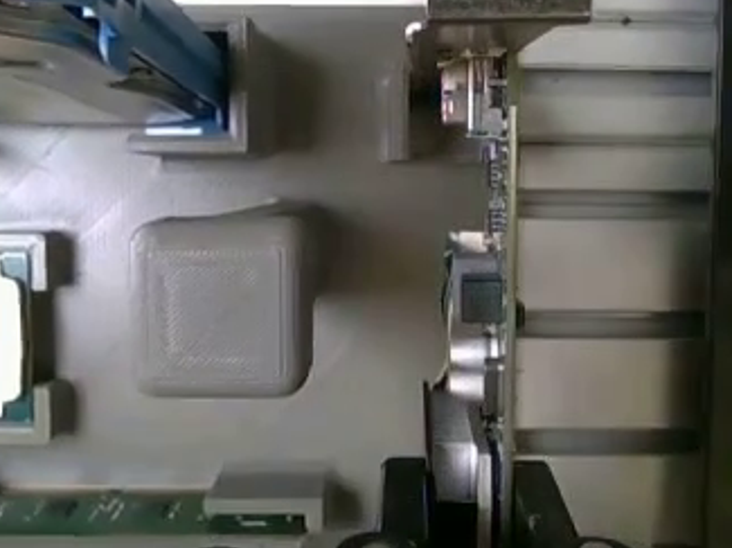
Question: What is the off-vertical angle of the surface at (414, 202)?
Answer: 89°.

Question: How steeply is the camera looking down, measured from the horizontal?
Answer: 85°.

